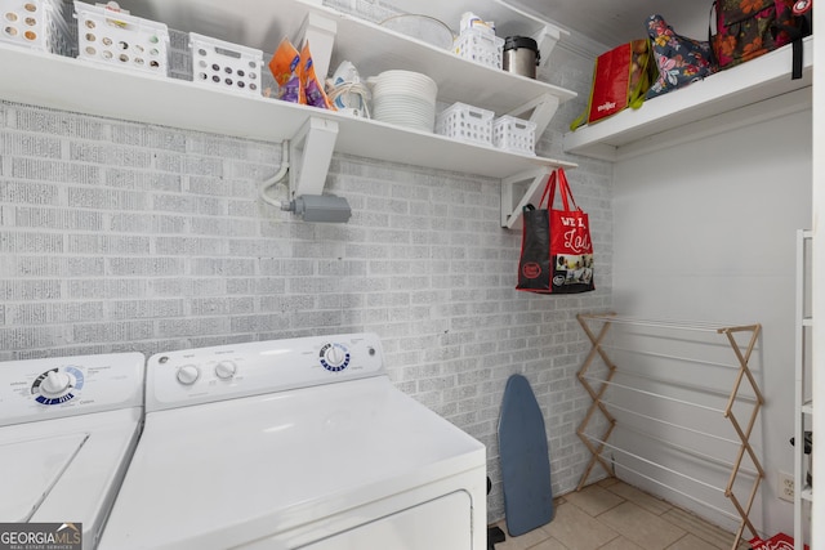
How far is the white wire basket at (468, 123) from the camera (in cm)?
165.4
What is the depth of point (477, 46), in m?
1.66
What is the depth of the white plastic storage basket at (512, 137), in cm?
175.8
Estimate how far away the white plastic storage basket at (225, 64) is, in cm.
118.8
